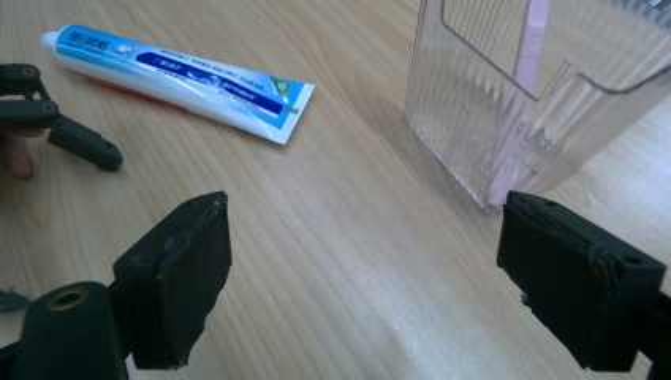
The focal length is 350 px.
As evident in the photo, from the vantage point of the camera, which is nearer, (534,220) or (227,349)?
(534,220)

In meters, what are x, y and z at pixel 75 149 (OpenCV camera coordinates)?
(-0.163, -0.025, 0.214)

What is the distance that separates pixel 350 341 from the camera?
0.573 ft

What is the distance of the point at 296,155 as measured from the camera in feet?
0.77

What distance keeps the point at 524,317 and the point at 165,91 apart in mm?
267

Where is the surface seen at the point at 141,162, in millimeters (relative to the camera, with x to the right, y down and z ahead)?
(-132, -19, 234)

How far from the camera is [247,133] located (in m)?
0.25

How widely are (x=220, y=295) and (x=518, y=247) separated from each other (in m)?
0.15

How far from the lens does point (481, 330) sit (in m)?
0.18

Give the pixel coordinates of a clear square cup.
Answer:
(523, 95)

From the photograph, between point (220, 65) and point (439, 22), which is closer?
point (439, 22)

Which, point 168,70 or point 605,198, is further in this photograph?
point 168,70

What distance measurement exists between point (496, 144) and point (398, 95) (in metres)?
0.11

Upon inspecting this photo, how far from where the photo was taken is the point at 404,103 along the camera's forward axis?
0.26 m

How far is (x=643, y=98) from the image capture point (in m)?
0.14

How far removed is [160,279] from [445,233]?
0.572 ft

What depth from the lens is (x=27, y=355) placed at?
48mm

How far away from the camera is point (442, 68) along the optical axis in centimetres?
18.8
